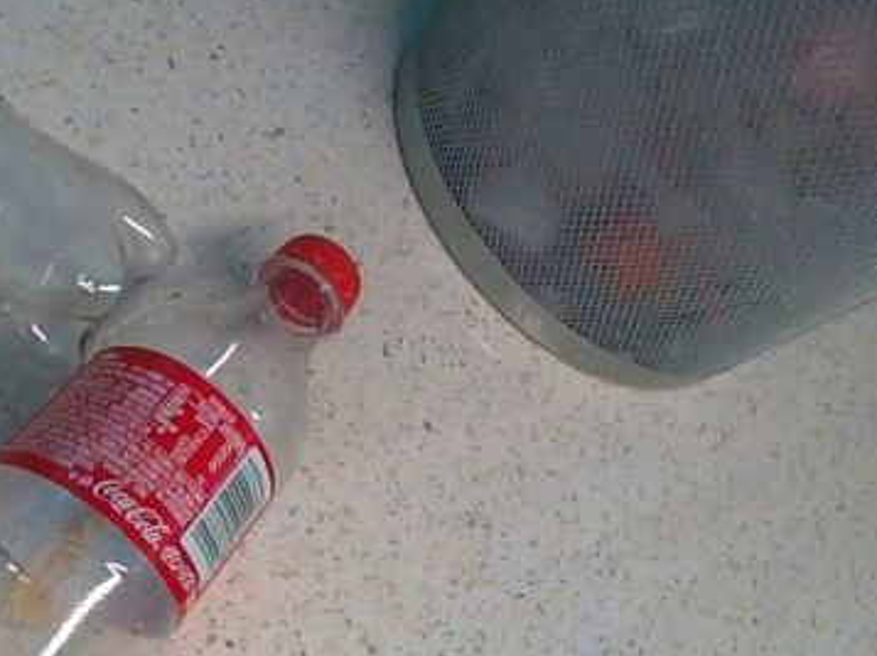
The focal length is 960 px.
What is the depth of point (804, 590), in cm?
41.4
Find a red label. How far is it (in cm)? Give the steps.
Location: (138, 436)
Edge pixels: (62, 392), (243, 531)
Apparent size = √((243 - 62)² + (531 - 392)²) = 228 px
Real size ≈ 5.6 cm
Distance = focal length × real size / apparent size = 960 × 5.6 / 228 = 23.6 cm
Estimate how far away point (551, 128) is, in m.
0.33
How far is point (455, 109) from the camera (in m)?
0.36
